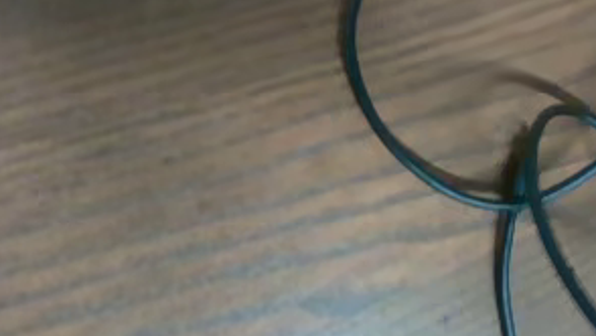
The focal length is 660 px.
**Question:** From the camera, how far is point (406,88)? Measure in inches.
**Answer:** 10.1 in

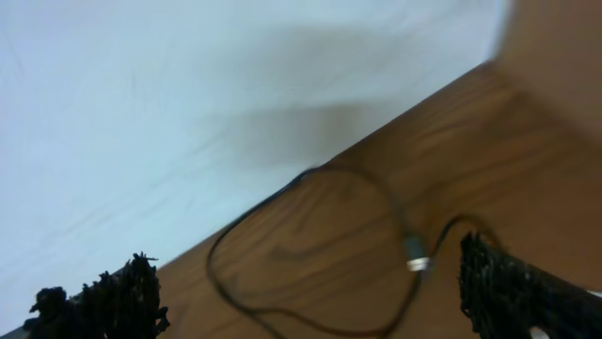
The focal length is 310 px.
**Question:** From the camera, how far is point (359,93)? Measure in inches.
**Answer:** 14.0 in

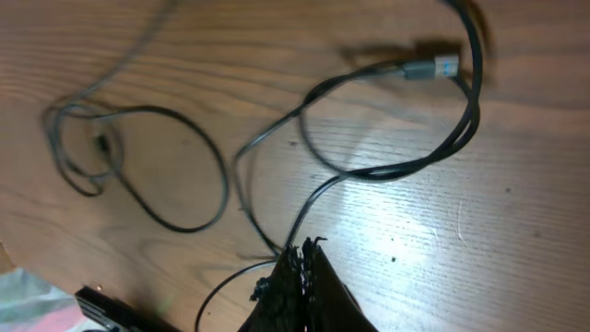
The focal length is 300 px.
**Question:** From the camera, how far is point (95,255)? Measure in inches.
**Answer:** 21.0 in

